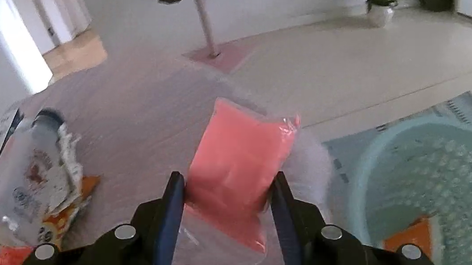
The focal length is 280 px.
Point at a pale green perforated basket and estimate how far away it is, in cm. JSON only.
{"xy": [449, 195], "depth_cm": 32.3}
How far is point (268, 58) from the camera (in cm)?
162.1
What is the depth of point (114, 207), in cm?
21.4
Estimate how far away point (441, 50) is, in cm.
137.8
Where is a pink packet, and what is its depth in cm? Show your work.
Pixel: (241, 164)
Endpoints: (221, 231), (253, 112)
Apparent size = √((253 - 221)² + (231 - 112)²) = 123 px
Physical size ≈ 5.4 cm
Distance from the camera = focal length × physical size / apparent size = 280 × 5.4 / 123 = 12.3 cm
